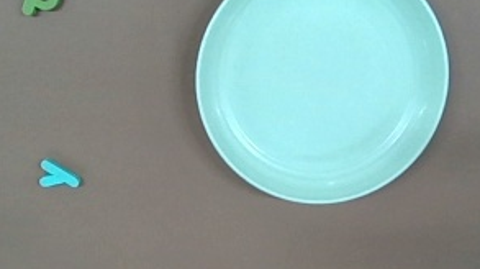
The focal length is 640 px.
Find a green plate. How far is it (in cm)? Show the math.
Location: (323, 74)
Endpoints: (195, 77), (449, 77)
Size in pixels = 449 - 195 = 254 px
Actual size ≈ 19.9 cm
Depth = focal length × actual size / size in pixels = 640 × 19.9 / 254 = 50.1 cm
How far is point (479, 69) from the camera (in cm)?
52.2
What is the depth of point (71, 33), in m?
0.505
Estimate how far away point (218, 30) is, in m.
0.488
